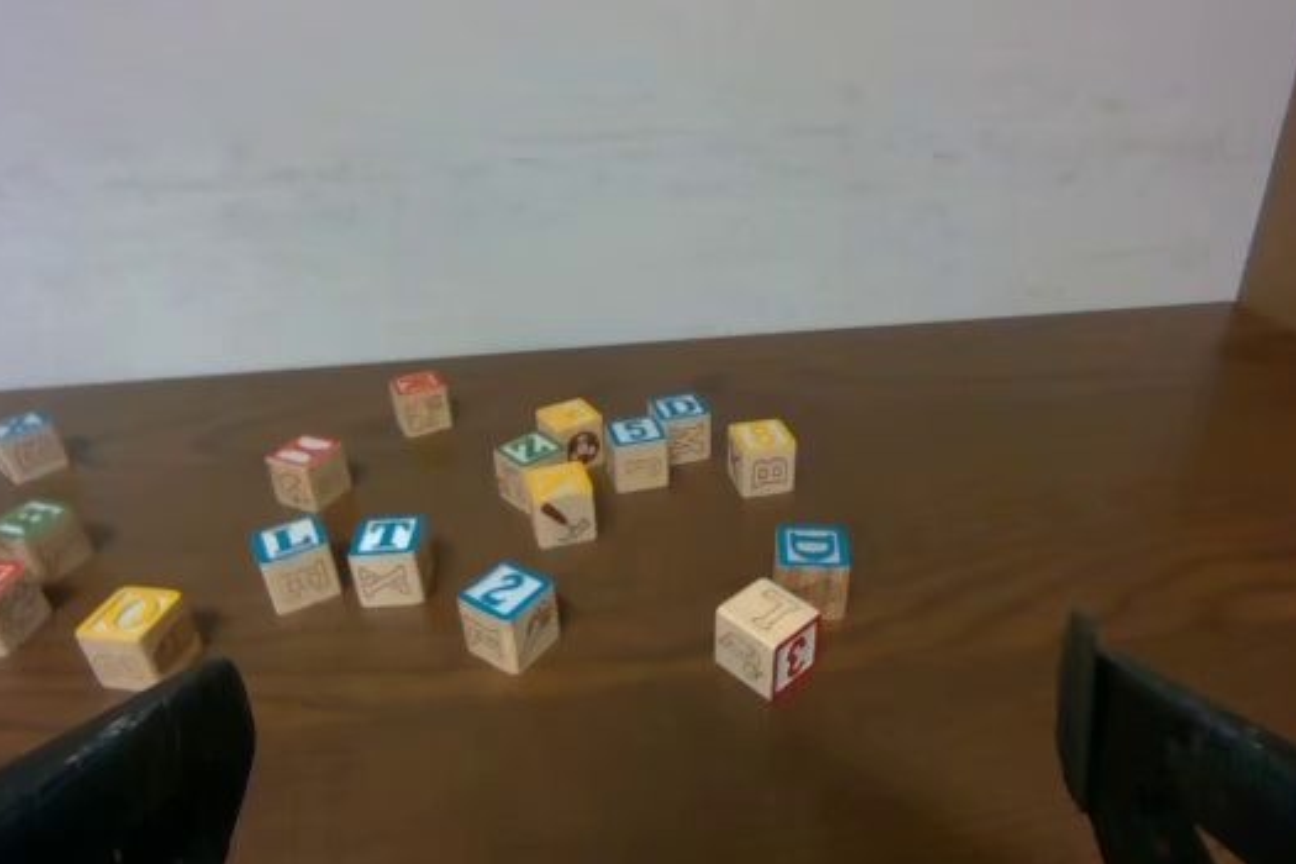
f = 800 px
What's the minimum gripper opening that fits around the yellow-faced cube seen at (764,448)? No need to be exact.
3 cm
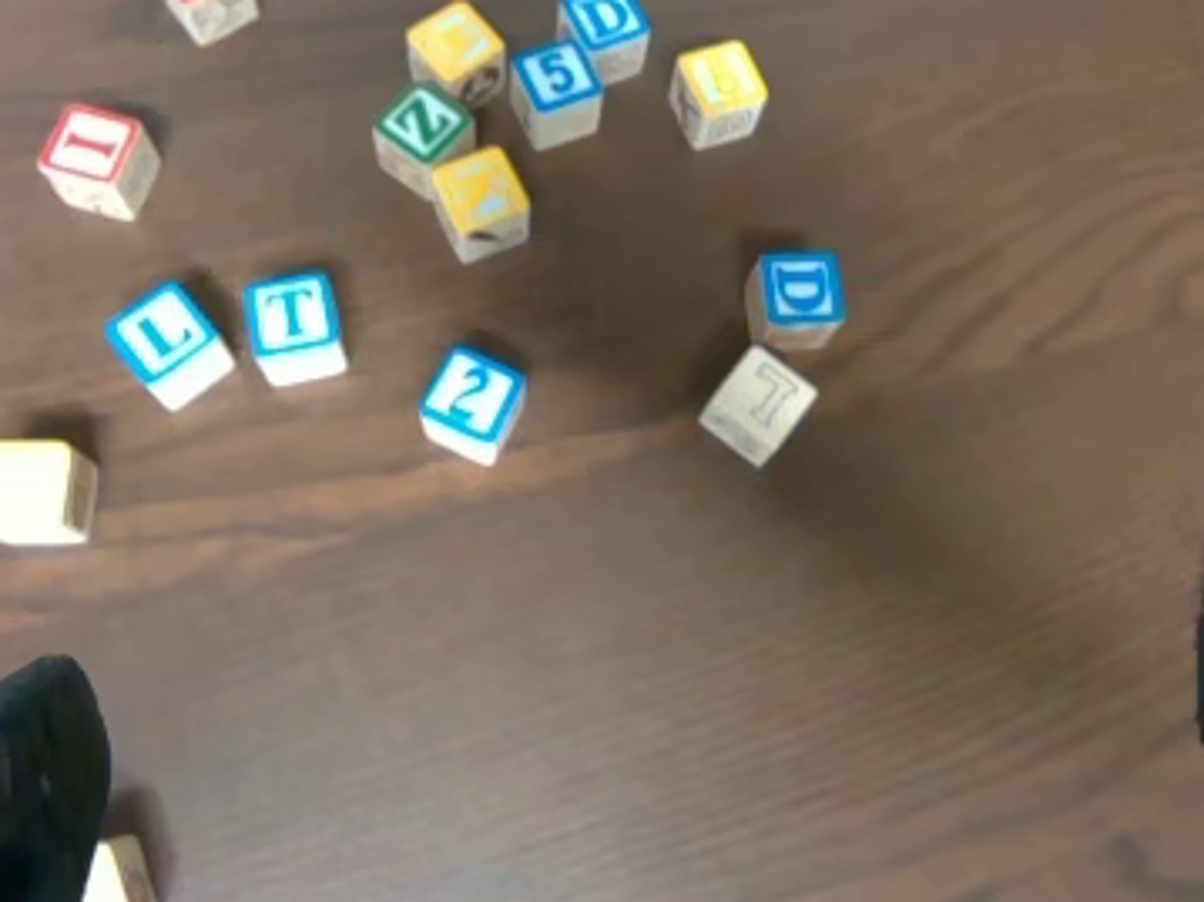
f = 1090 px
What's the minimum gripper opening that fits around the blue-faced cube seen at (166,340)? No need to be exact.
3 cm
